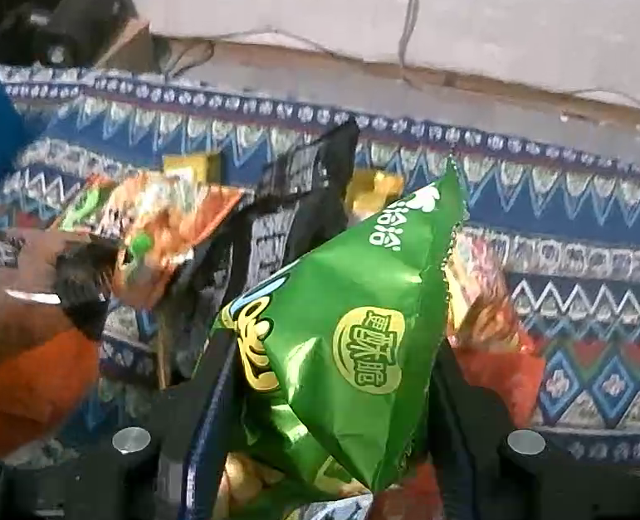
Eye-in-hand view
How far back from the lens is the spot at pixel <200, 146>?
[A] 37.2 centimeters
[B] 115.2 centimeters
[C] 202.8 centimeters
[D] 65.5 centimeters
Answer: A
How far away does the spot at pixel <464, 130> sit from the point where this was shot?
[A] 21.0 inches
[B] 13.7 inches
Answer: B
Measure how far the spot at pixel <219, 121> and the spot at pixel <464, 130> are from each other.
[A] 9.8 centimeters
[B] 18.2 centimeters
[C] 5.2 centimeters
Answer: B
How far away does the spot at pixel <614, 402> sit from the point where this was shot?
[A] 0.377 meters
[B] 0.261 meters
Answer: B
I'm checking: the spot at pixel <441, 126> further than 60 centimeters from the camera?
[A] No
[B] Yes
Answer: A
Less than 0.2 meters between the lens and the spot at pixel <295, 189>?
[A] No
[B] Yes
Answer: A
